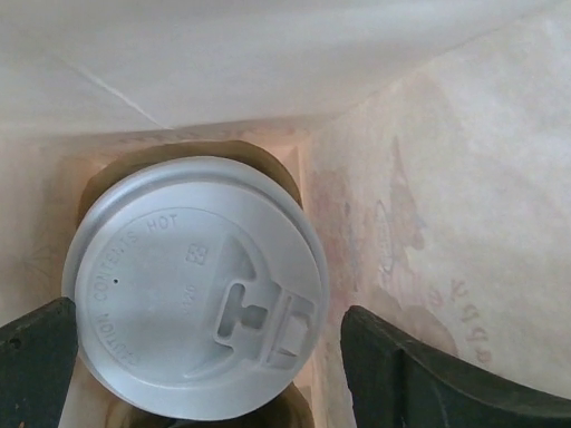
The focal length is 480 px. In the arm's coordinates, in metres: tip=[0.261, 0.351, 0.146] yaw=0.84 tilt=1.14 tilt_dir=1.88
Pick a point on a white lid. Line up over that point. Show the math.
White lid: pixel (194, 283)
Going straight down, the gripper lands at: (208, 311)
Offset right in the image: about -0.007 m
Offset up in the image: about 0.009 m
Image right, in the arm's axes = (cos(yaw), sin(yaw)) = (cos(0.84), sin(0.84)) = (0.667, 0.745)
Image up, in the arm's axes = (-sin(yaw), cos(yaw)) = (-0.745, 0.667)
Move = offset right * image right + offset up * image up = -0.007 * (0.667, 0.745) + 0.009 * (-0.745, 0.667) = (-0.011, 0.001) m
New position = tip + move = (0.261, 0.351) + (-0.011, 0.001) = (0.250, 0.352) m
Distance to move = sqrt((-0.011)^2 + 0.001^2) = 0.011 m
Lined up before moving (within 0.02 m)? 0.011 < 0.02, so yes
